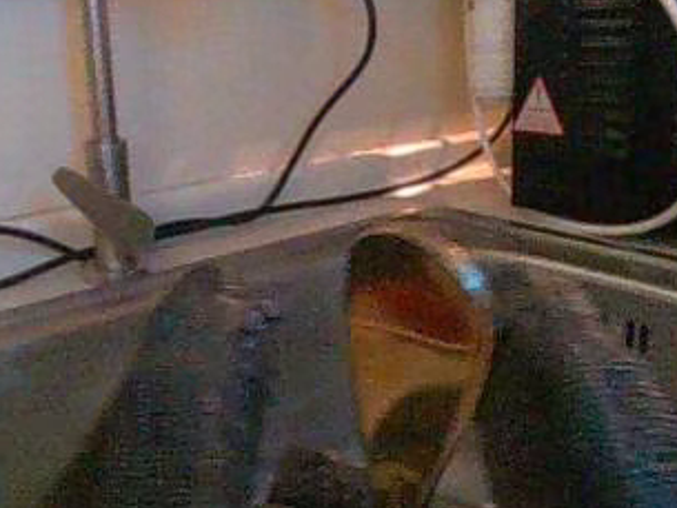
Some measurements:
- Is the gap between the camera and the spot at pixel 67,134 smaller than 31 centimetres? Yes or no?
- No.
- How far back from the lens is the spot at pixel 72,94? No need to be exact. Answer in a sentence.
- The picture puts the spot at pixel 72,94 at a depth of 59 centimetres.
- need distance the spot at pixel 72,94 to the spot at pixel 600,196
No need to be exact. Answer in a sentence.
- Taking depth into account, the spot at pixel 72,94 and the spot at pixel 600,196 are 38 centimetres apart.
